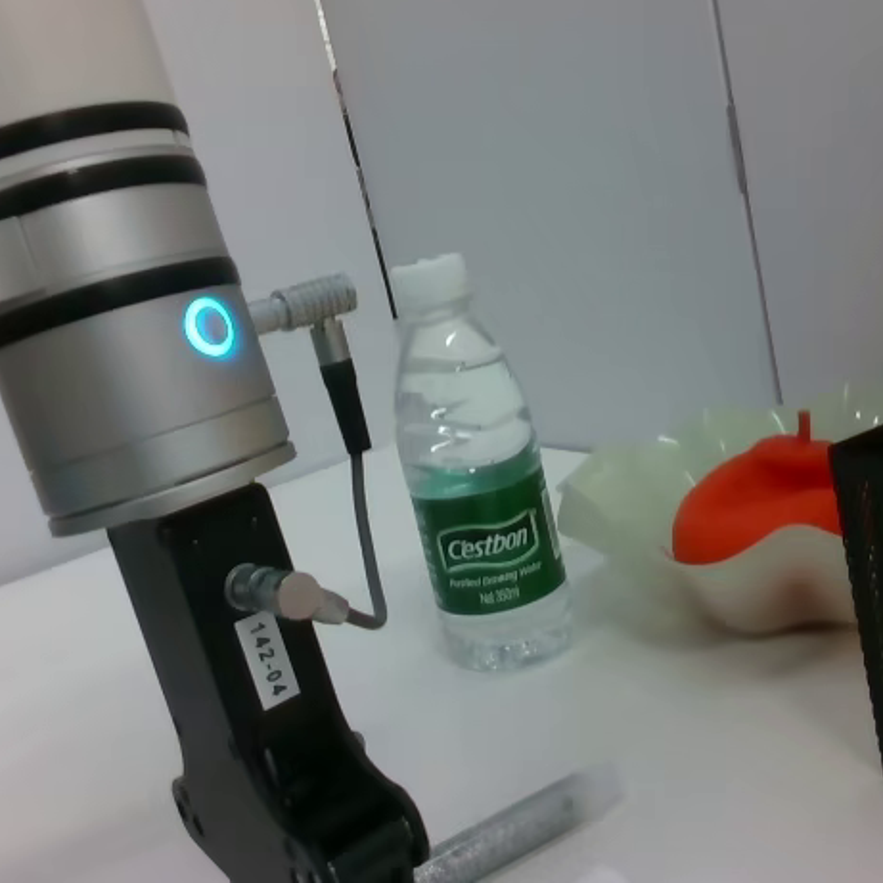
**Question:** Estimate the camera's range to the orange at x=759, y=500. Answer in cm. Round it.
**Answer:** Looks like 48 cm.

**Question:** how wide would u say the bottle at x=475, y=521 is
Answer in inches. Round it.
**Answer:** 2 in wide.

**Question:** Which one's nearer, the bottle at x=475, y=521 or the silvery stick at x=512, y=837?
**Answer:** The nearer one is the silvery stick.

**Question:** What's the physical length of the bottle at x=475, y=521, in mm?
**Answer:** 178 mm or so.

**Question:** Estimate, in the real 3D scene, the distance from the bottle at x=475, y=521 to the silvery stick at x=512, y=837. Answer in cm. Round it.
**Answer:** The distance is about 15 cm.

